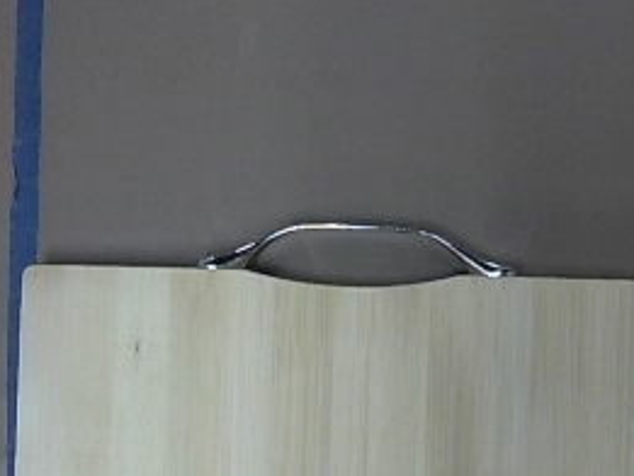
I want to know how far point 195,239 is from the camera. Reply in plain English.
17.3 inches, roughly.
How far off is point 445,275 from whoever took this picture? Reply in plain English.
It's about 16.8 inches away.
How far off is point 120,433 from whoever took this picture? Reply in plain English.
Approximately 16.7 inches.
distance from camera to point 525,469? Reply in plain English.
Estimated at 16.0 inches.
Let me know the depth of point 35,401. Reply in plain English.
Somewhere near 16.8 inches.
Estimate the distance between the camera and point 25,105. Reply in plain English.
The depth is 17.7 inches.
Estimate how far from the lens point 360,35 is. Reply in plain English.
That's 17.3 inches.
Let me check the distance from point 445,275 to point 35,401. Reply in plain English.
Best guess: 6.3 inches.
